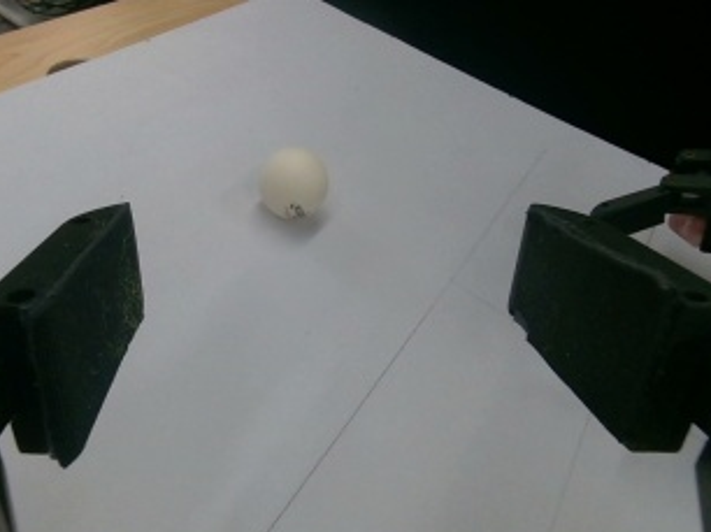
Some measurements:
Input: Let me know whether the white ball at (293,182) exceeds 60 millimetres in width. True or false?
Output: False
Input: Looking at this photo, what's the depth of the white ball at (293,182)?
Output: 27.0 centimetres
